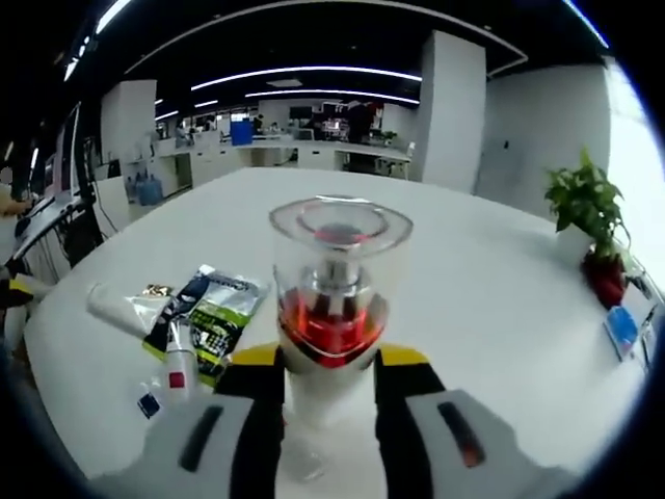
<question>Check which of the spot at 433,359 and the white table at 488,312 is farther from the camera.
A) the spot at 433,359
B) the white table at 488,312</question>
<answer>B)</answer>
<question>how far apart the green sachet at 216,312 and the white table at 488,312
A) 259.5 centimeters
B) 68.9 centimeters
C) 35.5 centimeters
D) 133.7 centimeters</question>
<answer>C)</answer>
<question>How distant is the spot at 147,216 from the small red-labelled bottle at 178,369?
A) 54.6 centimeters
B) 82.6 centimeters</question>
<answer>A)</answer>
<question>Which of the spot at 224,357 or the green sachet at 216,312 is the shorter distance from the camera?
A) the green sachet at 216,312
B) the spot at 224,357</question>
<answer>B)</answer>
<question>Please report how much more distance separates the camera from the spot at 425,323 than from the small red-labelled bottle at 178,369.
A) 21.7 centimeters
B) 15.0 centimeters
C) 10.4 centimeters</question>
<answer>C)</answer>
<question>how far away is the spot at 493,137 from the spot at 433,359
A) 634.7 centimeters
B) 343.7 centimeters
C) 186.1 centimeters
D) 100.8 centimeters</question>
<answer>B)</answer>
<question>Let me know whether the spot at 147,216 is farther from the camera than 70 centimeters.
A) No
B) Yes</question>
<answer>A)</answer>
